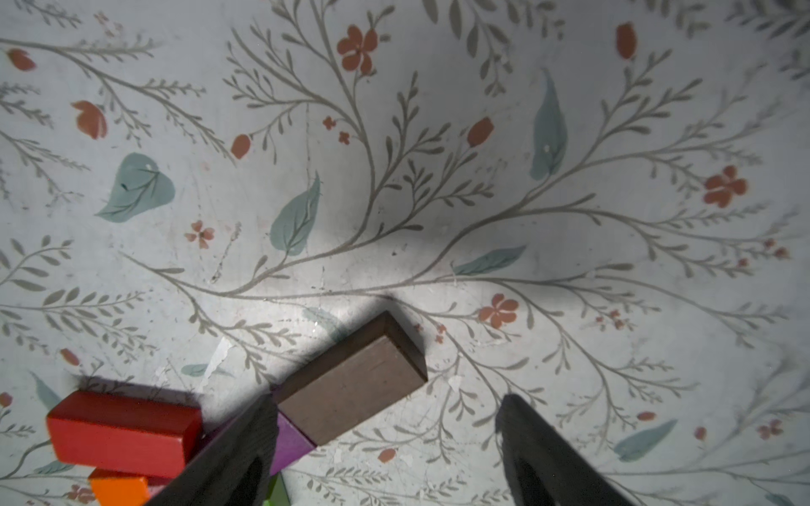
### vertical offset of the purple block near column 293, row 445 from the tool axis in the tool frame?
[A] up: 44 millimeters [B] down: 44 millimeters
B

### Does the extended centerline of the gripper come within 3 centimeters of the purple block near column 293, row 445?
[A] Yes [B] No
B

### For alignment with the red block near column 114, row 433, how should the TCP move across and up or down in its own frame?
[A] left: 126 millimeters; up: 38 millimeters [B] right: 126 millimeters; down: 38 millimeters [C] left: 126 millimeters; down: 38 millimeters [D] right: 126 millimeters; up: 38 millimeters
C

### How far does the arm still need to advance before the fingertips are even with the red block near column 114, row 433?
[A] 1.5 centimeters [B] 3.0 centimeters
A

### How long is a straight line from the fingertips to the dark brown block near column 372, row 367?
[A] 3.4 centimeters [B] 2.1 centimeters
B

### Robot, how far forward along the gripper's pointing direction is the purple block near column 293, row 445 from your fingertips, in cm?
1.5 centimeters.

